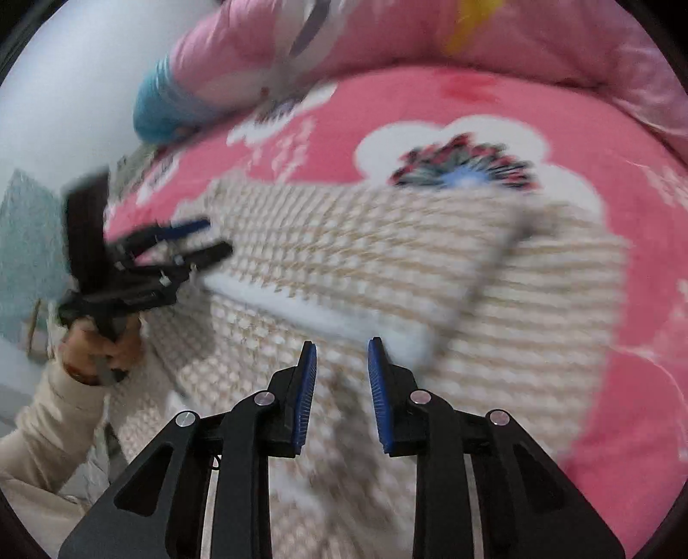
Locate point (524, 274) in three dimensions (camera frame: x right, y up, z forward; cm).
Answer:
(9.9, 0.6, 11.8)

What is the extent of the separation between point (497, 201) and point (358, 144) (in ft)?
0.630

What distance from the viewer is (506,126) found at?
0.660 feet

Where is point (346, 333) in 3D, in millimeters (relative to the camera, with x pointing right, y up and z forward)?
(3, -25, 134)

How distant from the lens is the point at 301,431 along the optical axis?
2.74 inches

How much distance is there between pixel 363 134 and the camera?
0.274 m

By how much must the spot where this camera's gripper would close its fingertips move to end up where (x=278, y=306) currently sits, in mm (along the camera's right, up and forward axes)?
(-38, 23, 27)

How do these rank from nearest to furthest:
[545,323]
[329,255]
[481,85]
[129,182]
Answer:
[545,323], [329,255], [481,85], [129,182]

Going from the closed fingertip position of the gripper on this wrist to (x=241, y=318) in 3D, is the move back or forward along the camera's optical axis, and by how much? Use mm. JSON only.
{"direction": "forward", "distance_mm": 44}

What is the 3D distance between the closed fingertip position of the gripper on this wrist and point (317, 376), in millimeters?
23

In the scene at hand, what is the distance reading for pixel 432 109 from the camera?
0.825ft

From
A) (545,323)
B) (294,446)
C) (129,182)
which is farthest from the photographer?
(129,182)

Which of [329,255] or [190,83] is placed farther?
[190,83]

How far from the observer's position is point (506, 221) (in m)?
0.122

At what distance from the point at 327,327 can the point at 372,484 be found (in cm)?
8.7

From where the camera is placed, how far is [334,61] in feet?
1.159

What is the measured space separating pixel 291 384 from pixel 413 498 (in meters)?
0.085

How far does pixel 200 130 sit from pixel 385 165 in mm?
697

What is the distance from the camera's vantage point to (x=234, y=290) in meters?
0.179

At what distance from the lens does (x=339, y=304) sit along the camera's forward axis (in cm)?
14.1

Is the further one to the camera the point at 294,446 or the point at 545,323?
the point at 545,323

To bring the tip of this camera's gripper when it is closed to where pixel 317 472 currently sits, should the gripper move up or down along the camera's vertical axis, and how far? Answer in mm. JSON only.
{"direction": "down", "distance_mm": 61}

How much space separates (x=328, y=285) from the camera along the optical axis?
148 millimetres

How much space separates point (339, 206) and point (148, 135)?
87.2 centimetres

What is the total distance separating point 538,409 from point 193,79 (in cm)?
70.3

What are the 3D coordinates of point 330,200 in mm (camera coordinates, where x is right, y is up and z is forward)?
(-8, 60, 181)

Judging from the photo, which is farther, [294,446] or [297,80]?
[297,80]
